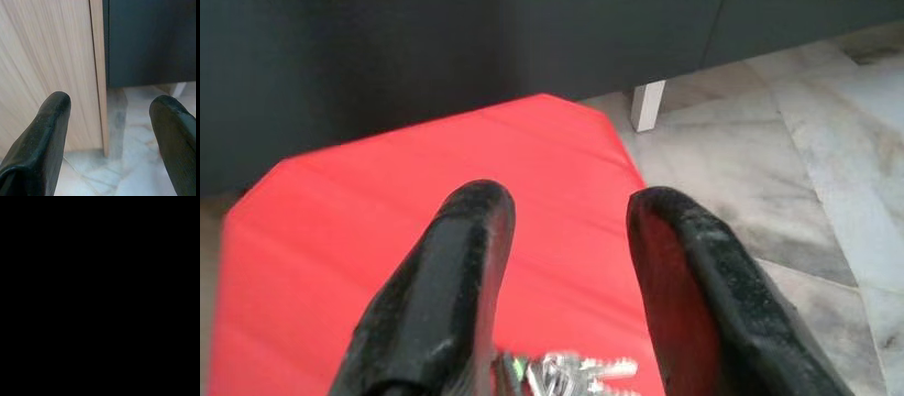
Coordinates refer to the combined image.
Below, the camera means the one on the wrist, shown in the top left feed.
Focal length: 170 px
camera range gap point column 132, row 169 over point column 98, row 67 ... 360 mm
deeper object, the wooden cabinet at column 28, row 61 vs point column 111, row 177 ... Point column 111, row 177
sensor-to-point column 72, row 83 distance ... 321 mm
